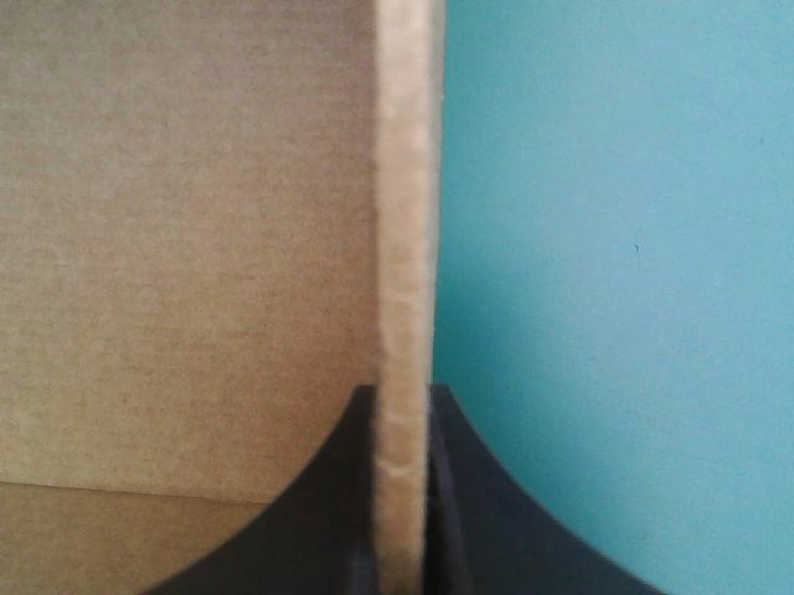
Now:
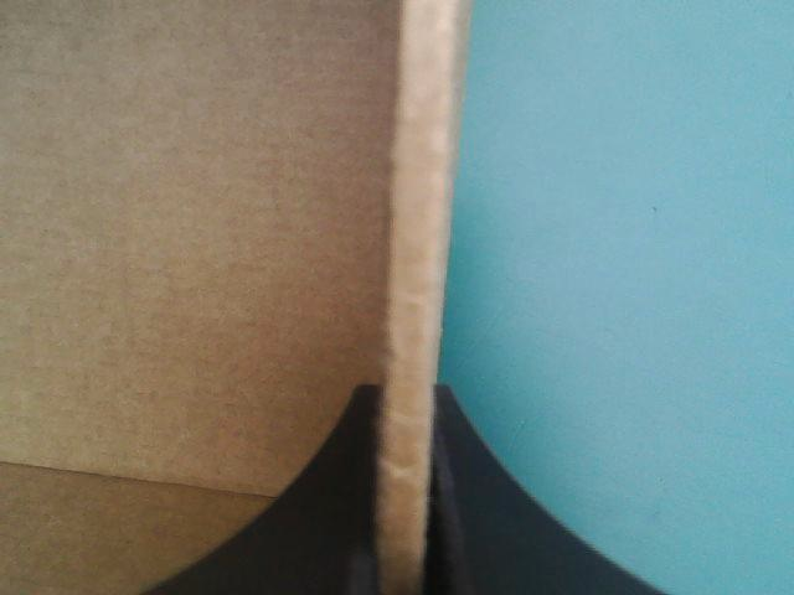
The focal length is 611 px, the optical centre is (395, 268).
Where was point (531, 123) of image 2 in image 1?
[525, 171]
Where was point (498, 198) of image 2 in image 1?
[495, 238]
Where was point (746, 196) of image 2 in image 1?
[724, 234]
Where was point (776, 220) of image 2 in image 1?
[753, 256]
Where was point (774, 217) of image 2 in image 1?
[752, 254]
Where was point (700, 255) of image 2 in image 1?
[681, 289]
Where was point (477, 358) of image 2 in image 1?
[475, 383]
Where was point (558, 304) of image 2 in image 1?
[550, 333]
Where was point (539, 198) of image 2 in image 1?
[532, 238]
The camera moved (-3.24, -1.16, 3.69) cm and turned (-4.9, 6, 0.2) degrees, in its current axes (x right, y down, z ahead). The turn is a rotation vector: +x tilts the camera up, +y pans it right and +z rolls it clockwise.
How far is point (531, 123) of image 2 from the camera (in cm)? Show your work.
Same point in image 1: (525, 171)
Lens distortion: small
Without the rotation = (525, 171) rotated by (4.9, -6, -0.2) degrees = (461, 118)
Shift in x = 461 - 531 = -70 px
Pixels from centre = 461 - 395 = 66 px
Depth = (focal length · move right - pixels from centre · move ahead) / shift = (611 · (-3.24) - 66 · 3.69) / (-70) = (-1979.64 - 243.54) / (-70) = -2223.18 / (-70) = 31.8 cm
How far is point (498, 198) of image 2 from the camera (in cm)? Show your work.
Same point in image 1: (495, 238)
Lens distortion: small
Without the rotation = (495, 238) rotated by (4.9, -6, -0.2) degrees = (430, 186)
Shift in x = 430 - 498 = -68 px
Pixels from centre = 430 - 395 = 35 px
Depth = (focal length · move right - pixels from centre · move ahead) / shift = (611 · (-3.24) - 35 · 3.69) / (-68) = (-1979.64 - 129.15) / (-68) = -2108.79 / (-68) = 31.0 cm
